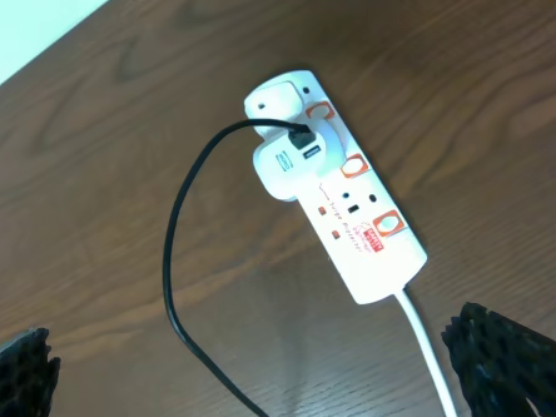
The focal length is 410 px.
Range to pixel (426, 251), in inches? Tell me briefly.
Looking through the camera, pixel (426, 251) is about 13.5 inches away.
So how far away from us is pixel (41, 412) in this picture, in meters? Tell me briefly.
Seen from the camera, pixel (41, 412) lies at a depth of 0.084 meters.
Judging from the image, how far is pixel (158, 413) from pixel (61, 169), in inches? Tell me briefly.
The straight-line distance between pixel (158, 413) and pixel (61, 169) is 10.9 inches.
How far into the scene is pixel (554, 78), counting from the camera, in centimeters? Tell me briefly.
Looking through the camera, pixel (554, 78) is about 33.5 centimeters away.
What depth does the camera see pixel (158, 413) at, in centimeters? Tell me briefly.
Pixel (158, 413) is at a depth of 37.9 centimeters.
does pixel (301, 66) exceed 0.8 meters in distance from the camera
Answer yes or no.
No.
